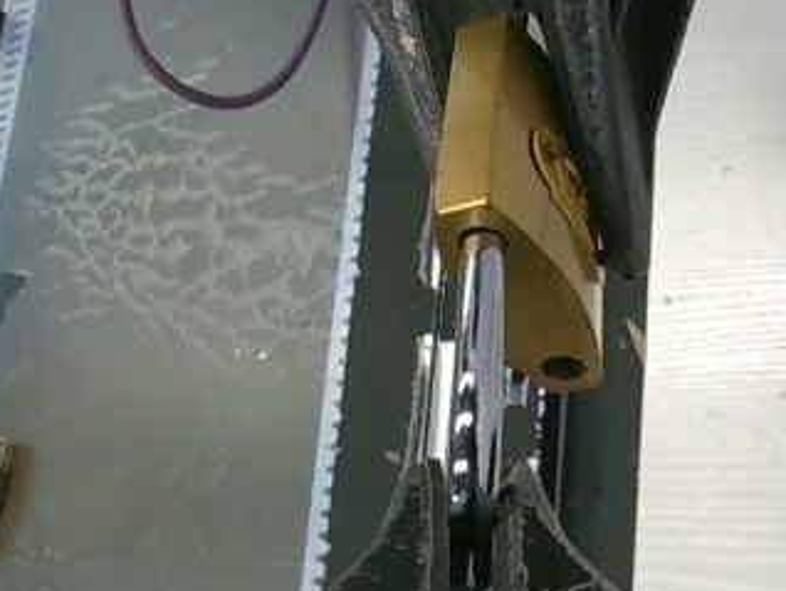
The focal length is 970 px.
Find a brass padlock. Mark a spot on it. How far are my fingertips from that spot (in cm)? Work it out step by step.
Where the fingertips would meet: at (477, 481), depth ≈ 14.9 cm
Brass padlock: at (507, 181), depth ≈ 13.1 cm
Ahead = object depth − fingertip depth = 13.1 − 14.9 = -1.8 cm
Right of the fingertips ≈ 0.4 cm
Down from the fingertips ≈ -4.3 cm
Straight-line distance = √(ahead² + right² + down²) = √((-1.8)² + 0.4² + (-4.3)²) = 4.7 cm
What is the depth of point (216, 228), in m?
0.560
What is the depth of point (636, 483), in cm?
39.9
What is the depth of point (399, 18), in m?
0.148
